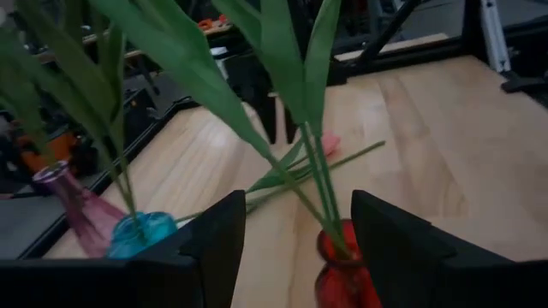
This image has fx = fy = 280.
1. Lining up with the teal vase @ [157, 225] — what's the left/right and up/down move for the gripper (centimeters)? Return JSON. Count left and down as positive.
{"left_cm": 12.9, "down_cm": 10.3}
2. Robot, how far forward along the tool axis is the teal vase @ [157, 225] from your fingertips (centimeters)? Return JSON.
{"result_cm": 13.7}
